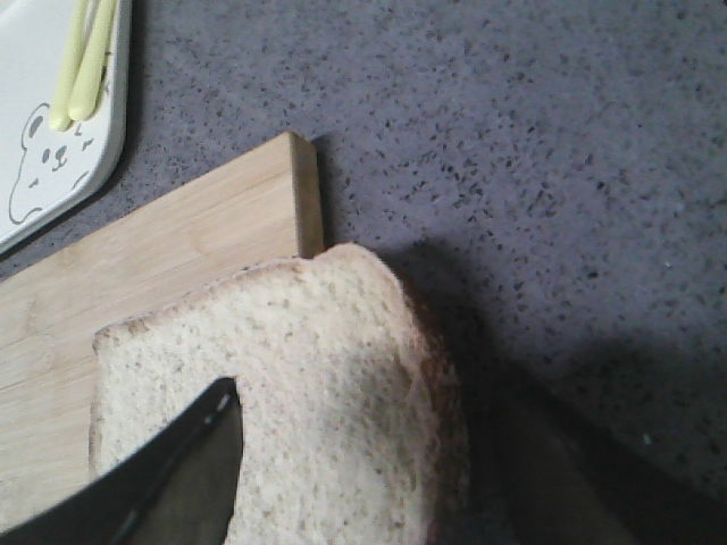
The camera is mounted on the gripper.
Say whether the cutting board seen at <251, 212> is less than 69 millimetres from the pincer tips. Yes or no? No.
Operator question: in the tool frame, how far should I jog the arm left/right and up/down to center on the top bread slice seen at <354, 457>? 0.4 centimetres to the left, 2.8 centimetres down.
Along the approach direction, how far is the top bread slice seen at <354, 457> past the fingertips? 2.0 centimetres.
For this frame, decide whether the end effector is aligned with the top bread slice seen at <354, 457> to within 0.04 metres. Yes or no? Yes.
